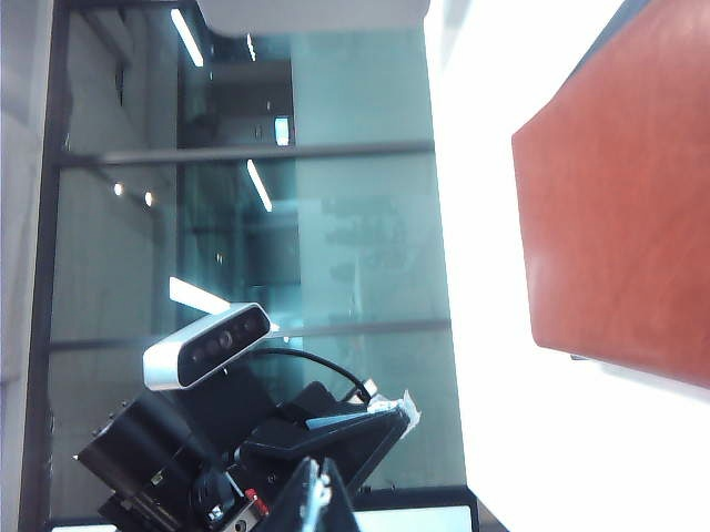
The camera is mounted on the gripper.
depth of pixel (398, 83) = 2.95 meters
depth of pixel (389, 191) = 2.83 meters
depth of pixel (269, 294) = 2.82 meters
depth of pixel (559, 348) = 0.30 meters
depth of pixel (245, 320) = 0.29 meters
depth of pixel (496, 472) = 0.60 meters
pixel (80, 68) depth estimate = 3.08 meters
point-to-point distance pixel (496, 472)–pixel (389, 191) = 2.32 meters
